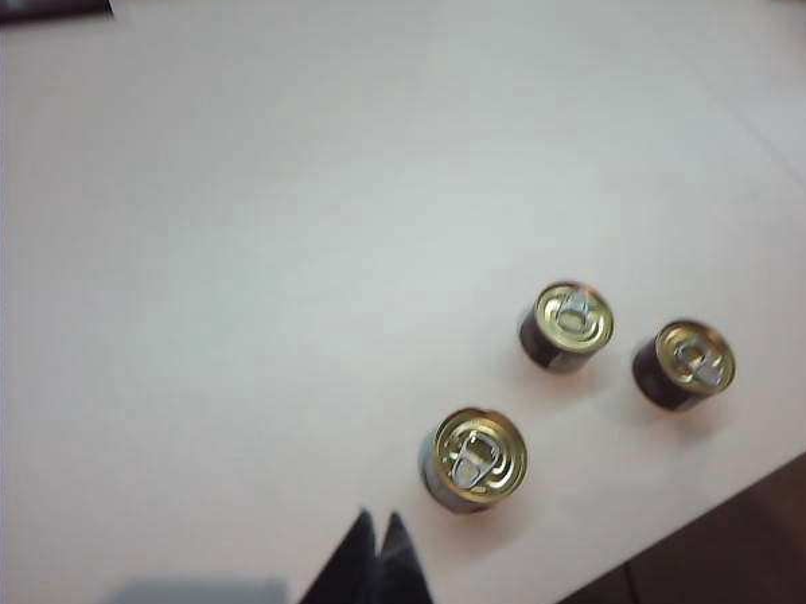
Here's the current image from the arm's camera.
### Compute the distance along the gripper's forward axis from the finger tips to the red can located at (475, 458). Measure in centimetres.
around 18.7 centimetres

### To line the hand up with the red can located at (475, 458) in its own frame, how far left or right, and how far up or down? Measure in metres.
0.028 metres right and 0.165 metres down

